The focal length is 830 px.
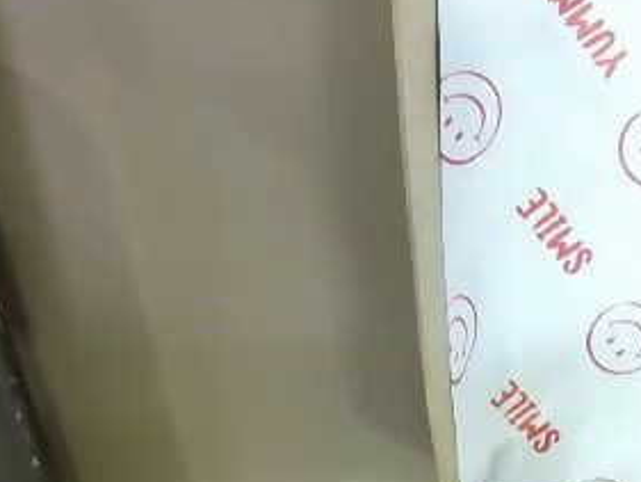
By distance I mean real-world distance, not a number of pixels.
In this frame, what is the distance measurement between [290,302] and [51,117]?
0.07 m

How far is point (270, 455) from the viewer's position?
0.19 m

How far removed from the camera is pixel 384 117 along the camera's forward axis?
0.17 meters

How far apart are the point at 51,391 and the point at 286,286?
0.211ft

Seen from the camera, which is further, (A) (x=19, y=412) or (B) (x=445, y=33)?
(A) (x=19, y=412)

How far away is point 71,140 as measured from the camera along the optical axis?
171 mm

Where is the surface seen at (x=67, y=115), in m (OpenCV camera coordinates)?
(-0.054, -0.027, 0.170)

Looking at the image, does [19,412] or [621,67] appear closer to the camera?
[621,67]

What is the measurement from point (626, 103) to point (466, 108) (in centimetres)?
3.3

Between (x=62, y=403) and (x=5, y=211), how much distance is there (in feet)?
0.16

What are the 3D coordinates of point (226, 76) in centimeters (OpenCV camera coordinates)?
(-1.9, -3.3, 16.5)

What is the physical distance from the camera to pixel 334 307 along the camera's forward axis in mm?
179

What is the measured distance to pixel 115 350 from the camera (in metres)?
0.18

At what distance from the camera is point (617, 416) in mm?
180

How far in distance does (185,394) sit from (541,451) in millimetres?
85

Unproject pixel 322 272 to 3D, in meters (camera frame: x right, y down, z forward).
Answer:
(0.000, 0.007, 0.176)

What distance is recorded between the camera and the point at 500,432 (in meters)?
0.18

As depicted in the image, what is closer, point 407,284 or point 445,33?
point 445,33

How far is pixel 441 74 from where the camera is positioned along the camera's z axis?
0.16 meters

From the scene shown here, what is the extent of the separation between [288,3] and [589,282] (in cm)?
8.6

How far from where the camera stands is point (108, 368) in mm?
187
